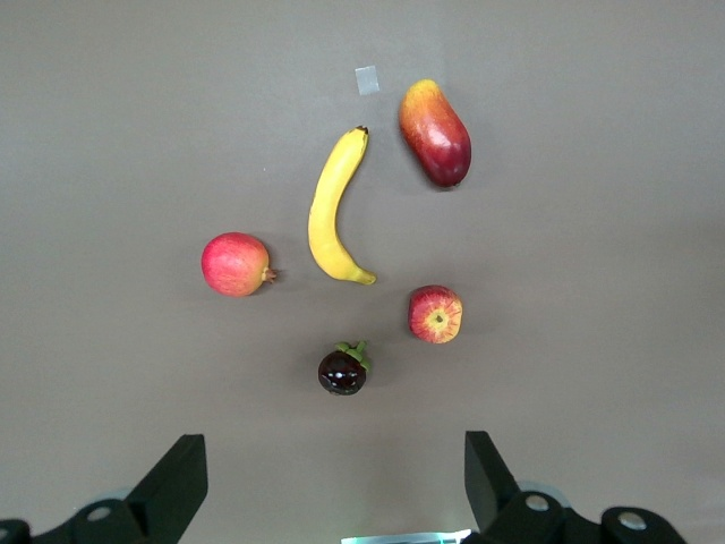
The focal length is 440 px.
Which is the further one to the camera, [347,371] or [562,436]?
[562,436]

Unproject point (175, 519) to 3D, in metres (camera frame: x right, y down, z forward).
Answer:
(-0.055, 0.070, 0.126)

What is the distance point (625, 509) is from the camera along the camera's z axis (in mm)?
101

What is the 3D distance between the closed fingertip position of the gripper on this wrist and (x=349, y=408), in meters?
0.461

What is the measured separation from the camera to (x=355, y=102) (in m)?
0.518

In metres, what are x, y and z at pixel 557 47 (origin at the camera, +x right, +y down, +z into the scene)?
(0.222, -0.266, 0.504)

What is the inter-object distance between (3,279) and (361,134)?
1.635 ft

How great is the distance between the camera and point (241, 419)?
613 mm

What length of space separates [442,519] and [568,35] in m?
0.668

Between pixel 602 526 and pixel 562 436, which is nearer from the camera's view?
pixel 602 526

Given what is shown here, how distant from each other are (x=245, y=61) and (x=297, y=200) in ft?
0.553

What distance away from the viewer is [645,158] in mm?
532

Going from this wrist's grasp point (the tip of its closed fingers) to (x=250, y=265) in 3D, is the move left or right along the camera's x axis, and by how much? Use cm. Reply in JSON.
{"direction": "left", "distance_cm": 12.1}

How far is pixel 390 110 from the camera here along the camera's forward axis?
0.520m

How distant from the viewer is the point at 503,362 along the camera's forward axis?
59.3cm

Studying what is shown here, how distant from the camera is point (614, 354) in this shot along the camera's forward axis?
59.0 centimetres

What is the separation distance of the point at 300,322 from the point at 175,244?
7.41 inches

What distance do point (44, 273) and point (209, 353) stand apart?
0.233m

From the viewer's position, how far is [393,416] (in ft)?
2.009

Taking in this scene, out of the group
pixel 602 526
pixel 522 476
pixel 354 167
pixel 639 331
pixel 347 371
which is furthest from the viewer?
pixel 522 476

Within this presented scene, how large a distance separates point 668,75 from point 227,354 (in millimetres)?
646

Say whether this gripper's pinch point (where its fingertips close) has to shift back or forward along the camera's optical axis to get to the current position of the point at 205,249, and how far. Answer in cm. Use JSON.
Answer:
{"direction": "forward", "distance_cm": 33.8}

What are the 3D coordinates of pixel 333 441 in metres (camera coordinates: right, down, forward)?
(-0.046, 0.233, 0.621)

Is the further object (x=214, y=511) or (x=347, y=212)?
(x=214, y=511)

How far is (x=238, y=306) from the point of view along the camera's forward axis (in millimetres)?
575

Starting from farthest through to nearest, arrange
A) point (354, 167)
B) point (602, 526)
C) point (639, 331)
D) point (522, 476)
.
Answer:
point (522, 476) > point (639, 331) > point (354, 167) > point (602, 526)

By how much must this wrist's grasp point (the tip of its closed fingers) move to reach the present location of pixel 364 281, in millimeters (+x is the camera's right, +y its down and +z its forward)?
(8, -56, 387)
